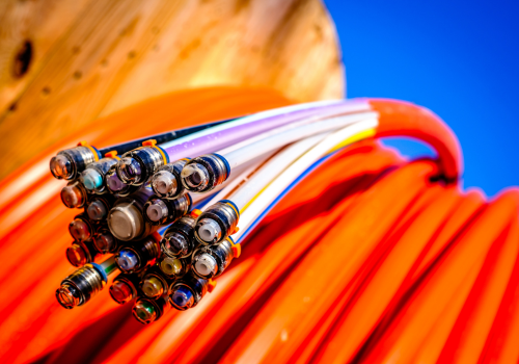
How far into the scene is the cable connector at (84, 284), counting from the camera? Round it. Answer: 19 centimetres
